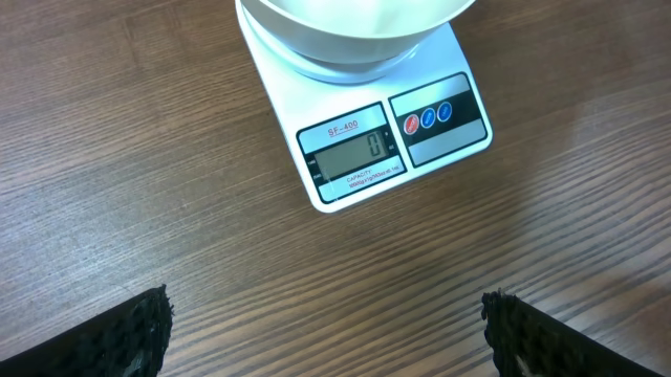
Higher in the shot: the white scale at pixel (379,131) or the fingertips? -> the white scale at pixel (379,131)
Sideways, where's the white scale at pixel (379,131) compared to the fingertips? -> right: 3.1cm
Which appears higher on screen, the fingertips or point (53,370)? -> the fingertips
